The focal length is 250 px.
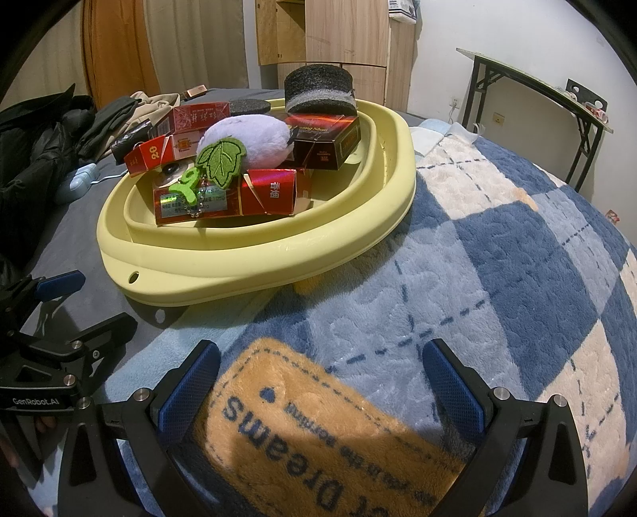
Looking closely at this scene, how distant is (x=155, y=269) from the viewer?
4.05 inches

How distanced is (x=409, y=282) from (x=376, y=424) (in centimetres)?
7.5

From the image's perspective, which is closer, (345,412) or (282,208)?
(345,412)

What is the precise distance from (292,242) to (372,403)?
3.03 inches

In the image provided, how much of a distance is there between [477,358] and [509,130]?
197.8 cm

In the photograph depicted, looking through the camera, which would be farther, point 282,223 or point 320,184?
point 320,184

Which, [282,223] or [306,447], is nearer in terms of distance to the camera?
[306,447]

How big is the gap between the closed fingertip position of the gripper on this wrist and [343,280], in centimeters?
3.3

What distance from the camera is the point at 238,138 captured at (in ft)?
0.363

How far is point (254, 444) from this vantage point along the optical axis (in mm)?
82

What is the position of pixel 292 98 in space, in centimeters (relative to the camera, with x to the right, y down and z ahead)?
(-2.6, -15.4, 17.8)

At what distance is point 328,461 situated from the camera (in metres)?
0.078

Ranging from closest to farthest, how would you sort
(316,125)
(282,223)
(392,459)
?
(392,459) < (282,223) < (316,125)

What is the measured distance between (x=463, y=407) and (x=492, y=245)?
0.389ft

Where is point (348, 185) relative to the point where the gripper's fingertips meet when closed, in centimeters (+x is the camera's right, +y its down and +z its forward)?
(1.7, -9.7, 3.3)

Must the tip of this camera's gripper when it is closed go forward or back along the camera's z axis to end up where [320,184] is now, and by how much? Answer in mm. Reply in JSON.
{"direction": "forward", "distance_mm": 35}

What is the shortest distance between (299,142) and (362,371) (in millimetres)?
131

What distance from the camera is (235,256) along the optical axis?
101mm

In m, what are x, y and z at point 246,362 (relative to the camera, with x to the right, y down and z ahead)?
(-0.035, 0.042, 0.105)

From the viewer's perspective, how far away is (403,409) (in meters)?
0.090

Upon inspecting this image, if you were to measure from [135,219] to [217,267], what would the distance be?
12.8cm

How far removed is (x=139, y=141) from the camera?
0.276 metres

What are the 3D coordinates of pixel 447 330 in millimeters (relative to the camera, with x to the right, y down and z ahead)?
(63, 30, 110)

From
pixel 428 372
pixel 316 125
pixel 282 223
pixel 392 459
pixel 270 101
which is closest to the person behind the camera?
pixel 392 459

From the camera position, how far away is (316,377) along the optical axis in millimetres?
100

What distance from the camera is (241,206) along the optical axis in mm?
116

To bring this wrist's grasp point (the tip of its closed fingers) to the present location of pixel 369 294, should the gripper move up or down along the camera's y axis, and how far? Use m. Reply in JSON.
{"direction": "up", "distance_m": 0.025}
